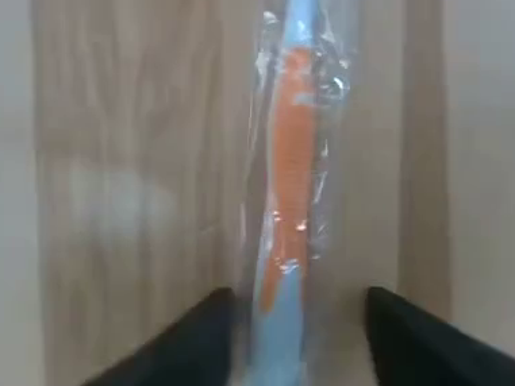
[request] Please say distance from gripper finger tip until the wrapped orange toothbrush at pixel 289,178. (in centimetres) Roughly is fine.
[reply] My estimate: 4cm.
